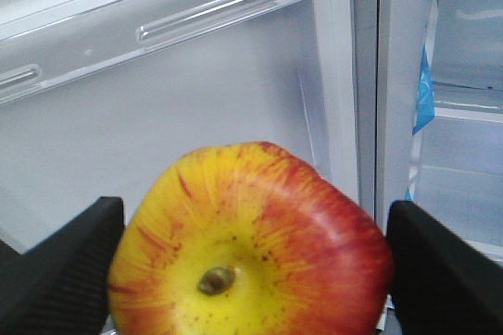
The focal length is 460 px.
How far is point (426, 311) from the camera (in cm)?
9.0
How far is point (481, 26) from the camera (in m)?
0.971
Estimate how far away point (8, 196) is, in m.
0.377
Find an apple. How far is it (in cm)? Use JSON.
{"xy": [245, 256], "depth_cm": 9.8}
